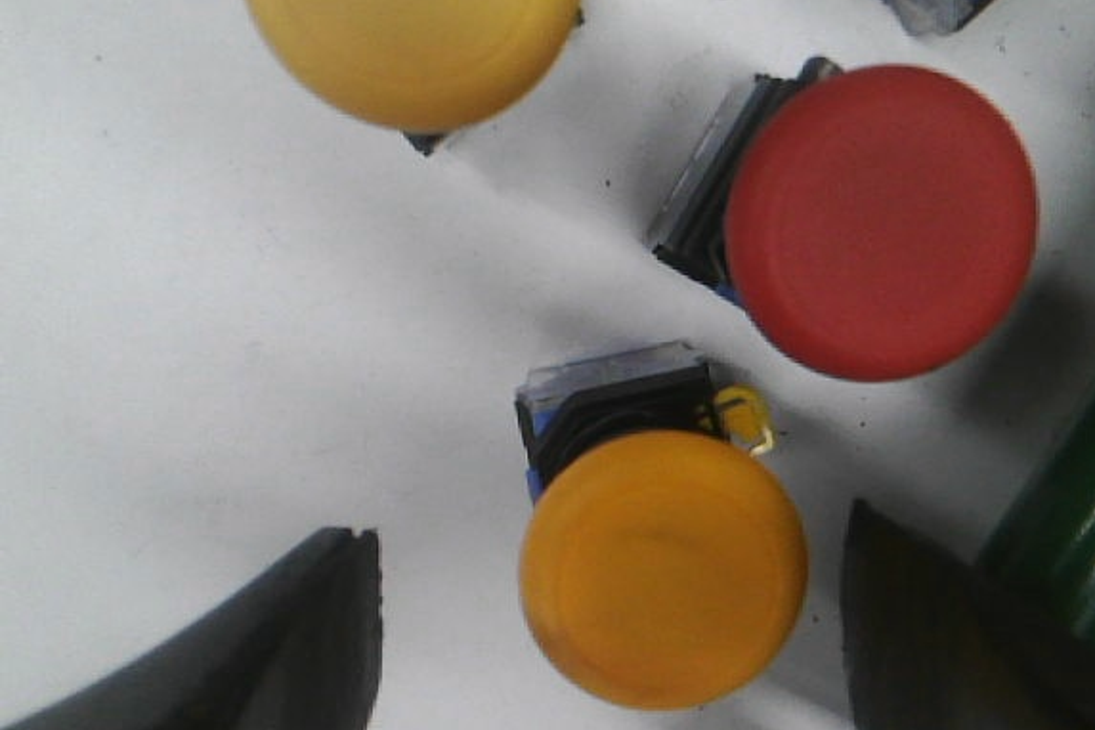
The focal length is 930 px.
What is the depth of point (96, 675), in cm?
19.6
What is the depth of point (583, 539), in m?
0.120
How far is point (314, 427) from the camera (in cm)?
18.9
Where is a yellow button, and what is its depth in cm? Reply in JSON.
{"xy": [664, 566], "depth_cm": 12.1}
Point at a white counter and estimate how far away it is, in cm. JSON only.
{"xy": [193, 339], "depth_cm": 18.3}
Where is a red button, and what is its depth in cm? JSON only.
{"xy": [878, 218], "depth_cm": 11.3}
